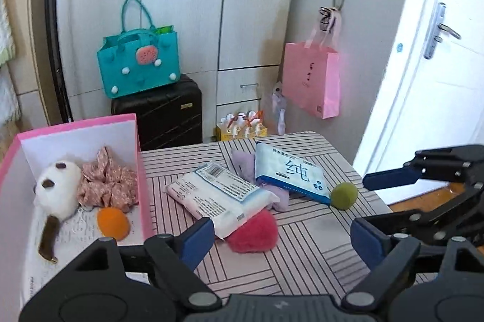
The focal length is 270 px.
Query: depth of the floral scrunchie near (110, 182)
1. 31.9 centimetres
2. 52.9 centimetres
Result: 1
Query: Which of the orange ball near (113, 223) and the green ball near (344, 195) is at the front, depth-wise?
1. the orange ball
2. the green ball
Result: 1
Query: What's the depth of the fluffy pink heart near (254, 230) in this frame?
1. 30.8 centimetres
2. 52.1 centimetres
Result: 1
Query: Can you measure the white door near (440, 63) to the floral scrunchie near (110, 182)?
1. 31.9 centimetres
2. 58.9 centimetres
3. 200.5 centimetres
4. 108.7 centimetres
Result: 4
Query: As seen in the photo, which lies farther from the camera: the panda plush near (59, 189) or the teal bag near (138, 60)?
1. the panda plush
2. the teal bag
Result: 2
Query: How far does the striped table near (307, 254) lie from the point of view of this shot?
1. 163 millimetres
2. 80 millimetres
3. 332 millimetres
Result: 3
